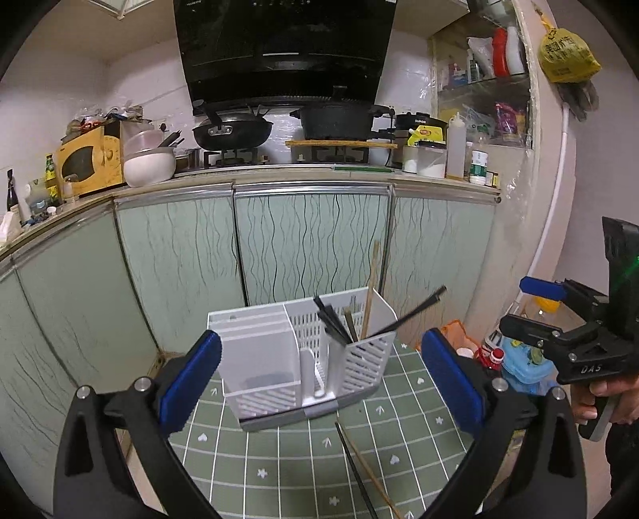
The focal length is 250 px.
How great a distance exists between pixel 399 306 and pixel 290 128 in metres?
0.94

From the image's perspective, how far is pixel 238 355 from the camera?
0.27m

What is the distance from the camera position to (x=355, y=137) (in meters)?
0.80

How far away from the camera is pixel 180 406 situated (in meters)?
0.07

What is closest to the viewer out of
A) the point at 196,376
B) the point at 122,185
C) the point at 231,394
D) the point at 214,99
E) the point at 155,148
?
the point at 196,376

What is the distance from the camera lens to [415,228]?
2.332 ft

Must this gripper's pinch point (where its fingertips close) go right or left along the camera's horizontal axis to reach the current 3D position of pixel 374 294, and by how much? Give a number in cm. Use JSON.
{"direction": "right", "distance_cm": 8.2}

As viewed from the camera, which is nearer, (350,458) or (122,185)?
(350,458)

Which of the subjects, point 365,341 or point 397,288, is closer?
point 365,341

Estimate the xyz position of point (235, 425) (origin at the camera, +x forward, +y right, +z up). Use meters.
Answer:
(0.317, -0.137, -0.257)

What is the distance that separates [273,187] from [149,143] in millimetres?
447

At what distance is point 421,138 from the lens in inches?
32.83

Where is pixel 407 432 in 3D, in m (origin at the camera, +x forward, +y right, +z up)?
(0.309, 0.141, -0.268)

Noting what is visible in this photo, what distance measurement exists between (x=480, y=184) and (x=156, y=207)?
3.541 feet

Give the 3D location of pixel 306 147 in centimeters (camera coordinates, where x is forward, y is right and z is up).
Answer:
(91.5, -5.3, 48.2)

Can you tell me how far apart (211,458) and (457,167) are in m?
1.01

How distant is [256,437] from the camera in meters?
0.30

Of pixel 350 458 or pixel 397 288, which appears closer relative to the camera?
pixel 350 458

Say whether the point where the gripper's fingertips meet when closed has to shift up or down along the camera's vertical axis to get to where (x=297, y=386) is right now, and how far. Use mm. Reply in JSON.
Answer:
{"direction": "down", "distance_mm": 124}

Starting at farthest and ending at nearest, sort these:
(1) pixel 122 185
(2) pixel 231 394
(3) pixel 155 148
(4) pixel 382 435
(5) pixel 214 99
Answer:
1. (5) pixel 214 99
2. (1) pixel 122 185
3. (3) pixel 155 148
4. (4) pixel 382 435
5. (2) pixel 231 394

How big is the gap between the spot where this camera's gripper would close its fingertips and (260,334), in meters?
0.16

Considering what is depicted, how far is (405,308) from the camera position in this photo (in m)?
0.84

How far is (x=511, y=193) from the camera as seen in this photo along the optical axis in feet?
1.98

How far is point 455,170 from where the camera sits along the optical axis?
2.359ft

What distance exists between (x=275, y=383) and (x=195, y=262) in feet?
1.81

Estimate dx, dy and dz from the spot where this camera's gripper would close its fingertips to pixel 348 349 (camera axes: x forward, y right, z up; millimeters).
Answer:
(158, 36, -68)

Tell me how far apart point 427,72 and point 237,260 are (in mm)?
1353
